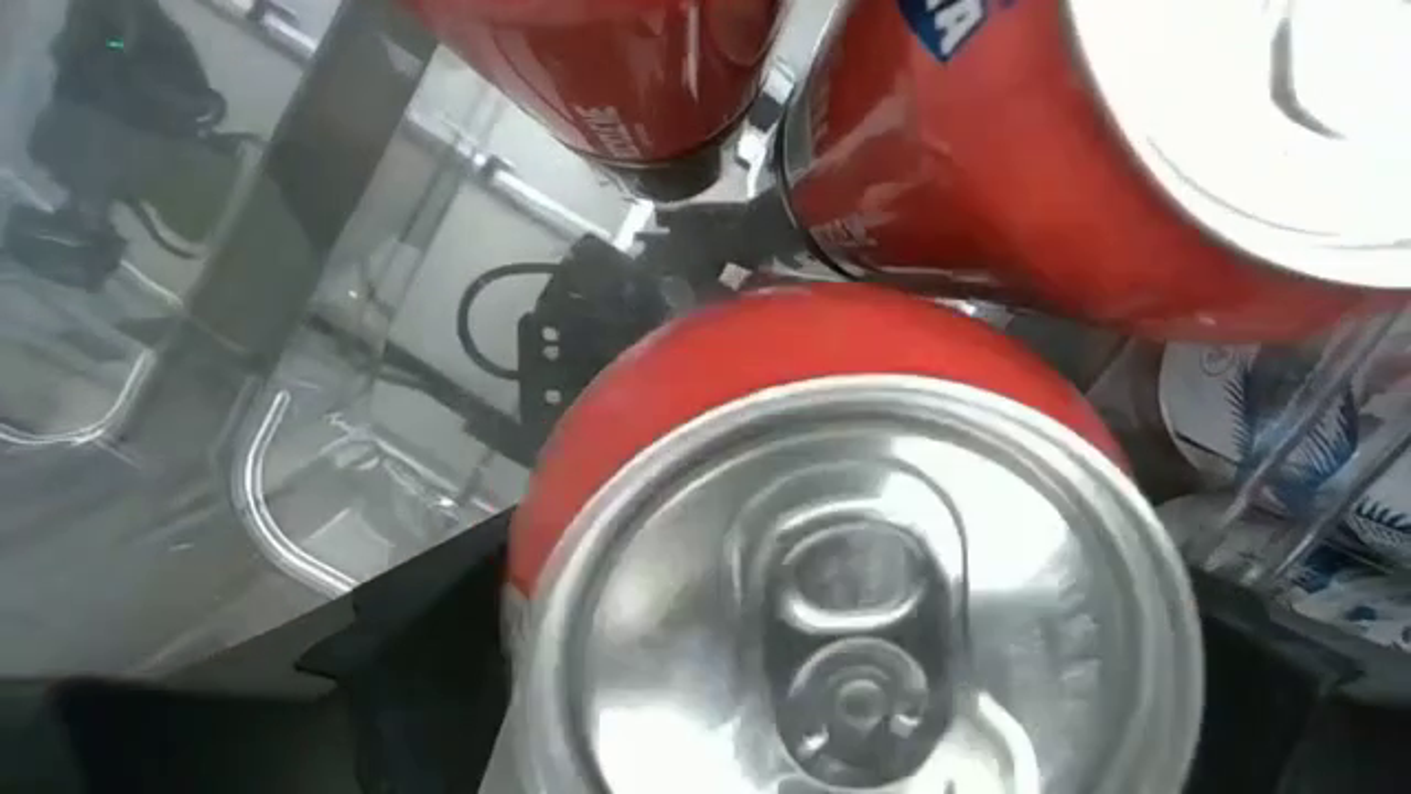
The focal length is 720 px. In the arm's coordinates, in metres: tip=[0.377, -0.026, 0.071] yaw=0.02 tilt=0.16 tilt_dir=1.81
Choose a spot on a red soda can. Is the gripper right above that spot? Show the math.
Red soda can: pixel (849, 576)
Going straight down, the gripper lands at: (775, 523)
Gap right in the image ≈ 0.003 m
Gap up in the image ≈ 0.013 m, after correcting for the viewing angle (in raw pixels, the point is below the landing spot)
Image right, in the arm's axes = (cos(yaw), sin(yaw)) = (cos(0.02), sin(0.02)) = (1.000, 0.020)
Image up, in the arm's axes = (-sin(yaw), cos(yaw)) = (-0.020, 1.000)
Move = gap right · image right + gap up · image up = 0.003 · (1.000, 0.020) + 0.013 · (-0.020, 1.000) = (0.003, 0.013) m
New position = tip + move = (0.377, -0.026) + (0.003, 0.013) = (0.380, -0.013) m
Distance to move = √(0.003² + 0.013²) = 0.013 m
Lined up (within 0.02 m)? 0.013 < 0.02, so yes
